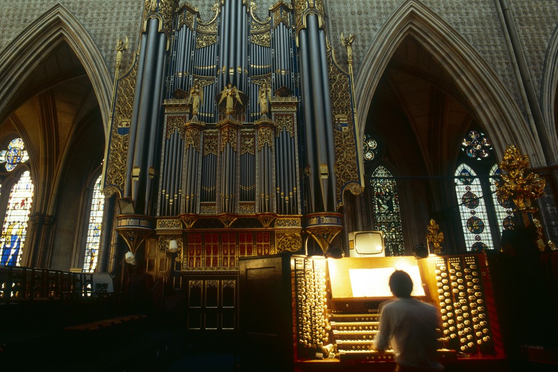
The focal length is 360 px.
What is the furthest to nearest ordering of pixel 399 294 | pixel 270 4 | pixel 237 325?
pixel 270 4 > pixel 237 325 > pixel 399 294

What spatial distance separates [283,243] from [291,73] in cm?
417

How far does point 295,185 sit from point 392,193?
8058 millimetres

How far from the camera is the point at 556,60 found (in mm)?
9883

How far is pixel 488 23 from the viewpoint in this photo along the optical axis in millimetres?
10414

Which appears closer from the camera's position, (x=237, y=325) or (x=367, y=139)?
(x=237, y=325)

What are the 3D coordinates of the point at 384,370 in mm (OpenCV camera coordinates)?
(1166, 2034, 3947)

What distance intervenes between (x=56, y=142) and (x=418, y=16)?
539 inches

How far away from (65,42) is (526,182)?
11.9 meters

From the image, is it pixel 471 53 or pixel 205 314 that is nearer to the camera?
pixel 205 314

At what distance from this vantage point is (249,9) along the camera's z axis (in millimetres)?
9648

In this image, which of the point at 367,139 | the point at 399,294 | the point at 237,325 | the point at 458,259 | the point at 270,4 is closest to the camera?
the point at 399,294

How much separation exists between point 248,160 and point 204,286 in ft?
9.36

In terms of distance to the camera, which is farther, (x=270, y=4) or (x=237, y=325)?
(x=270, y=4)

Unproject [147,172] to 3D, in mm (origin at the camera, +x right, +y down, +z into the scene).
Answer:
(-2748, -279, 7453)

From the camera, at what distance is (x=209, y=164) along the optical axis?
297 inches

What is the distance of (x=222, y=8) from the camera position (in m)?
9.59

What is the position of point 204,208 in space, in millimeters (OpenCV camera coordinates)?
(-1486, 450, 7148)

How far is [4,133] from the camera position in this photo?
584 inches

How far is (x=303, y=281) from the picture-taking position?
13.7 feet

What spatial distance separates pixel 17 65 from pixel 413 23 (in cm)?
1105

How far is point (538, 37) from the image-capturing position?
33.5 feet

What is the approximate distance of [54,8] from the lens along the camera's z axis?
33.3 feet
